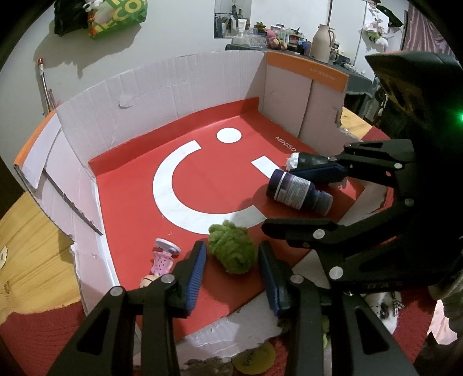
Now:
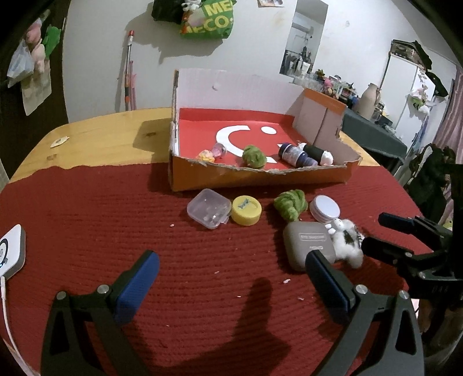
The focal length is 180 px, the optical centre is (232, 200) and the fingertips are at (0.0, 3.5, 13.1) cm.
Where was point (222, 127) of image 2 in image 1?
[160, 160]
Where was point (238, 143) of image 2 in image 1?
[189, 195]
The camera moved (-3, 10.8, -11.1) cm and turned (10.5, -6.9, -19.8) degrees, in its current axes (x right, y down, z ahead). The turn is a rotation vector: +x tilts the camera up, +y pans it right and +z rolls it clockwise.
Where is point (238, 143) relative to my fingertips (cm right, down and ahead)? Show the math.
Match in image 1: (189, 195)
Lens distortion: small
Corrected for the turn = (189, 195) rotated by (-10.5, 6.9, 19.8) degrees = (209, 217)
Parallax in y = 217 − 143 = 74 px
Pixels from centre = 217 − 200 = 17 px
Depth = (focal length × move down − pixels from centre × move ahead) / parallax = (180 × 10.8 − 17 × (-11.1)) / 74 = (1944 − (-188.7)) / 74 = 2132.7 / 74 = 28.8 cm
Right of the camera ≈ 0.9 cm
Down from the camera ≈ -9.5 cm
From the fingertips = (right, down, depth) − fingertips = (0.9, -9.5, 28.8) − (0.0, 3.5, 13.1) = (0.9, -13.0, 15.7) cm
Between the fingers? no
